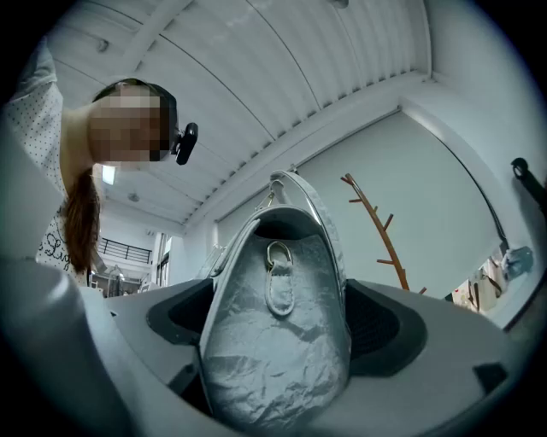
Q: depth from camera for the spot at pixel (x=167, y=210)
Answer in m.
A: 2.30
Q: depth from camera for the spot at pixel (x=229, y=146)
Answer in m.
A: 1.61
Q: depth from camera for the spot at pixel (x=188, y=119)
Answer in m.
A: 1.14
